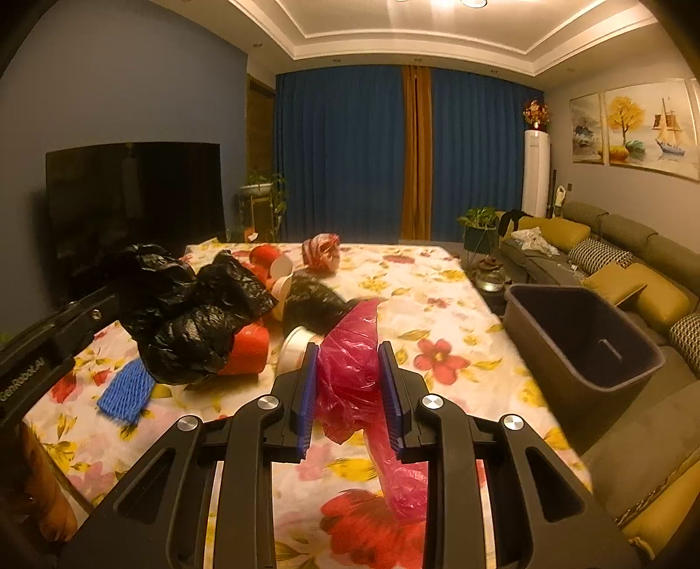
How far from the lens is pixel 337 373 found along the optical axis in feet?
0.370

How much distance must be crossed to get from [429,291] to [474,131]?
127.30 inches

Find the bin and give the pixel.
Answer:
(582,342)

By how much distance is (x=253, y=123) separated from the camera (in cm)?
253.5

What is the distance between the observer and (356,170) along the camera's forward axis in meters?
3.114

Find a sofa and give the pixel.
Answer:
(621,244)

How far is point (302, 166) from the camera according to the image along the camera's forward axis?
317.4 cm

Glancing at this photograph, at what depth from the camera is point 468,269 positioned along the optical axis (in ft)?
3.975

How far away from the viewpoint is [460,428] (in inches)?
2.44

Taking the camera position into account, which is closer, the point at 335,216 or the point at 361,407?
the point at 361,407

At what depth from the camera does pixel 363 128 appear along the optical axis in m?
2.904

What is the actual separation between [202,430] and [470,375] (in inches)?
10.98

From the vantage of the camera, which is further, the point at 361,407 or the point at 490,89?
the point at 490,89

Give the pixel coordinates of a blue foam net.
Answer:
(127,389)

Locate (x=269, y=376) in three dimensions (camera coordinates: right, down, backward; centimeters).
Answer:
(-8.6, 9.7, -27.6)

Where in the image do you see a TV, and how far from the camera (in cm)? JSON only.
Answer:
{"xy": [131, 205], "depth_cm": 103.9}

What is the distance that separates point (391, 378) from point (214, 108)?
8.352ft

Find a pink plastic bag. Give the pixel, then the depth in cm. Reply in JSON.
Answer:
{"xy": [350, 385], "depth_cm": 11.0}

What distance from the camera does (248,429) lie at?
6.7 cm

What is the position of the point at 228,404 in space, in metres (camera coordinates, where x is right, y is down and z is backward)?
(-0.120, 0.117, -0.233)

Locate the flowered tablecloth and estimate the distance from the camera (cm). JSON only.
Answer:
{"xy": [437, 306], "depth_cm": 41.7}

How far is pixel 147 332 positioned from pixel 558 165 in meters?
3.822

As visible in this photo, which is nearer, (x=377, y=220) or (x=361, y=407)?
(x=361, y=407)
